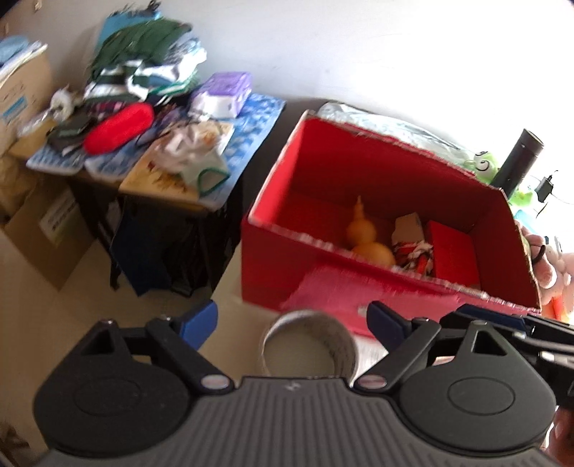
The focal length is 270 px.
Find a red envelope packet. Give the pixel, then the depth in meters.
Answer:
[455,251], 0.320 meters

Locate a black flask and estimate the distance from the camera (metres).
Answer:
(517, 157), 0.381 metres

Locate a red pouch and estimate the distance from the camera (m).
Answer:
(118, 126), 0.389 m

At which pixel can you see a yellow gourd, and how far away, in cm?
(370, 247), 28.2 cm

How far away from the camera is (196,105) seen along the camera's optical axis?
1.578ft

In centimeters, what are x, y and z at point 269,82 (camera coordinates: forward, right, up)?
(67.5, -7.6, 45.0)

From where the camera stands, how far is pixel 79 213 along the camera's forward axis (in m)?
0.942

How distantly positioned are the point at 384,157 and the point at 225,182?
0.798 ft

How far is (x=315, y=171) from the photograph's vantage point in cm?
36.2

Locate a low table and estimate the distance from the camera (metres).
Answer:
(172,186), 0.377 metres

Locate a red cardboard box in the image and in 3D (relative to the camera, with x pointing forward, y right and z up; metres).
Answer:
[272,266], at (0.210, -0.018, -0.022)

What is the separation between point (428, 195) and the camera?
1.097 ft

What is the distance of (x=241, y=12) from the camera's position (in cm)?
51.9

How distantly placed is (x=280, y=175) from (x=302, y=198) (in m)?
0.131

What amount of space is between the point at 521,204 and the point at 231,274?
2.239ft

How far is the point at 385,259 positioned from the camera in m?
0.274

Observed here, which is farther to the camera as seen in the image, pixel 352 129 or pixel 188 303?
pixel 188 303

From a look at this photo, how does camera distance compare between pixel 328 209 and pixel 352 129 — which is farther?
pixel 328 209

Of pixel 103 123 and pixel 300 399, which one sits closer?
pixel 300 399

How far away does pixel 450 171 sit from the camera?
0.976ft

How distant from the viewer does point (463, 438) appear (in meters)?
0.035

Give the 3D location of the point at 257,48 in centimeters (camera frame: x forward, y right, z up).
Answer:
(60.0, -10.6, 52.9)

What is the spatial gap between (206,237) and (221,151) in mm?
234
